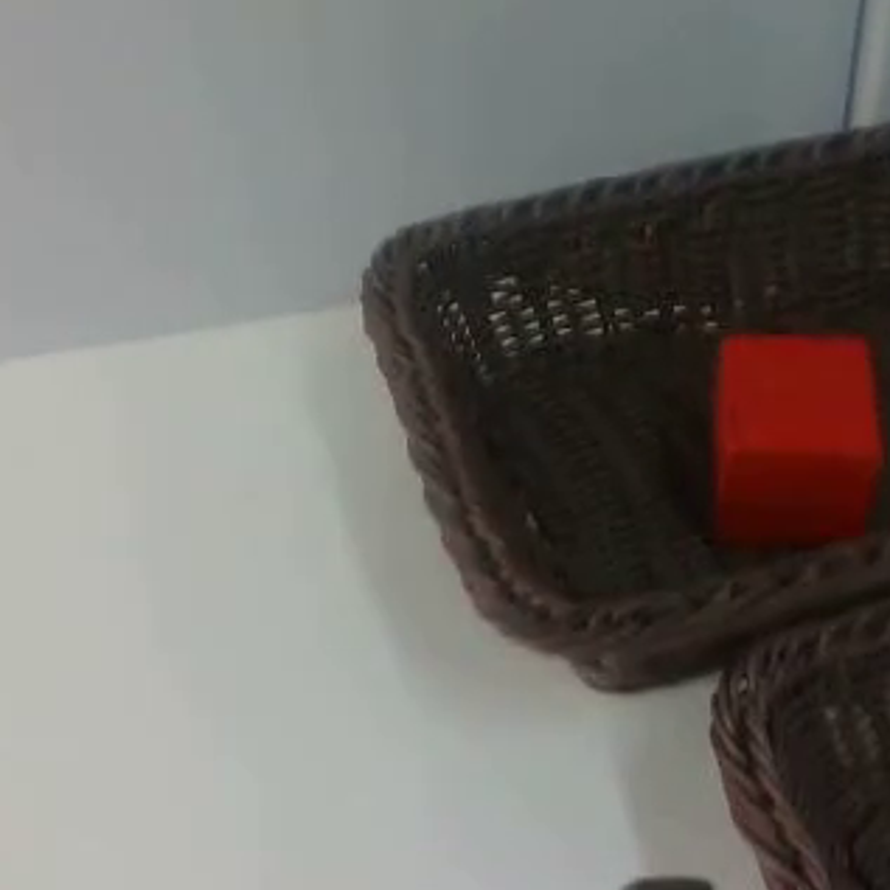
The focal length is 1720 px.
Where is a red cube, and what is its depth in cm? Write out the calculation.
Position in the image: (798, 442)
Endpoints: (717, 440), (880, 440)
Size in the image = 880 − 717 = 163 px
Real size ≈ 5.0 cm
Depth = focal length × real size ÷ size in the image = 1720 × 5.0 ÷ 163 = 52.8 cm
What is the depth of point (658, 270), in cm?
61.6
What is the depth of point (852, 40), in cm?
63.6
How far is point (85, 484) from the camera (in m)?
0.60
